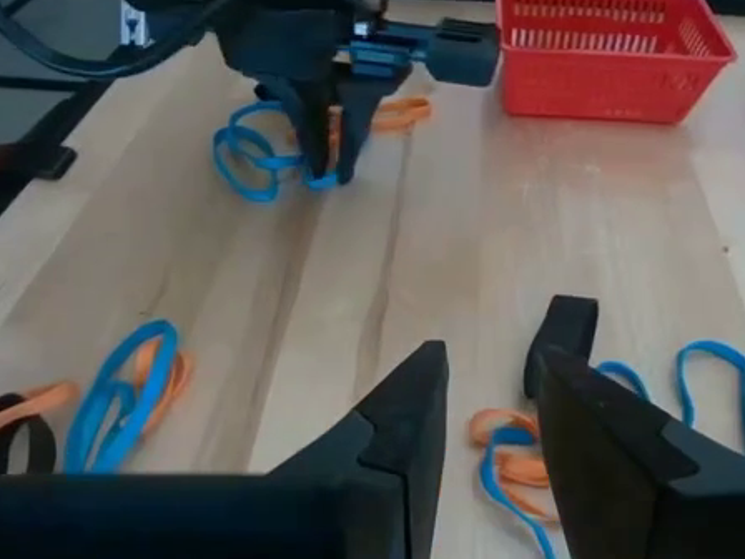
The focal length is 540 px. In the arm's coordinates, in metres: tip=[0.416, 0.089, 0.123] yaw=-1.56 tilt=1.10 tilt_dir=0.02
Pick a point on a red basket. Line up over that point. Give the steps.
Red basket: pixel (584, 52)
Spot straight below the gripper: (483, 547)
Error right in the image ≈ 0.075 m
Error up in the image ≈ 0.270 m
Image right, in the arm's axes = (cos(yaw), sin(yaw)) = (cos(-1.56), sin(-1.56)) = (0.011, -1.000)
Image up, in the arm's axes = (-sin(yaw), cos(yaw)) = (1.000, 0.011)
Move = error right × image right + error up × image up = 0.075 × (0.011, -1.000) + 0.270 × (1.000, 0.011) = (0.271, -0.072) m
Goal = tip + move = (0.416, 0.089) + (0.271, -0.072) = (0.687, 0.017) m
Length of the move = √(0.271² + (-0.072)²) = 0.280 m
Already lined up (within 0.02 m)? 0.280 ≥ 0.02, so no
